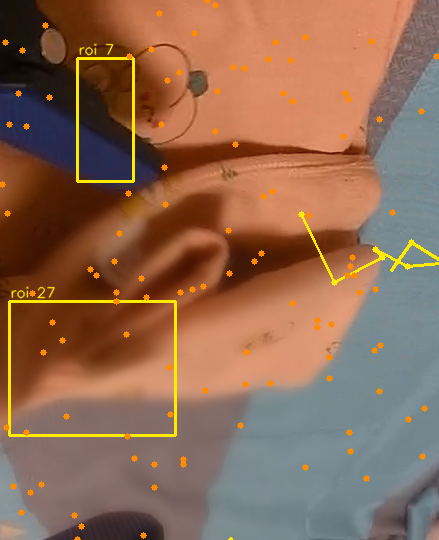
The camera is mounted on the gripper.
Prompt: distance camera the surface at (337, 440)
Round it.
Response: ~40cm

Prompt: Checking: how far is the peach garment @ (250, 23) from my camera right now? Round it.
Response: ~14cm

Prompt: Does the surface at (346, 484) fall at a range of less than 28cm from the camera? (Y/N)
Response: N

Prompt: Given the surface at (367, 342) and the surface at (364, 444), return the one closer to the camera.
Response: The surface at (367, 342)

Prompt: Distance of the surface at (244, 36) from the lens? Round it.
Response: ~14cm

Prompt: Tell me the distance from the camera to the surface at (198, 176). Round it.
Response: ~16cm

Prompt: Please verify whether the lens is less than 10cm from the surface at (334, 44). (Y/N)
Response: N

